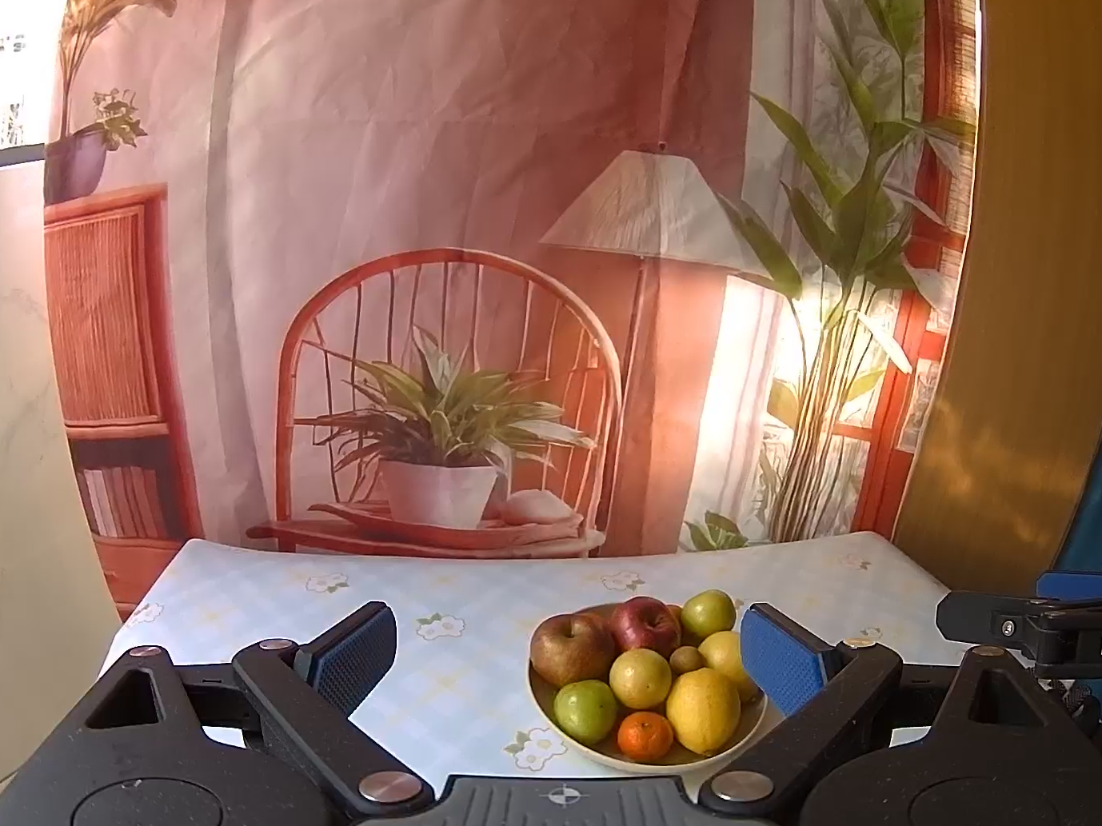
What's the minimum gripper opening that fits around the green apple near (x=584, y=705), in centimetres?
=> 4.5
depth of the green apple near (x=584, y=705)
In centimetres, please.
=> 40.0
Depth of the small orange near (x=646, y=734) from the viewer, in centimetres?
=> 38.7
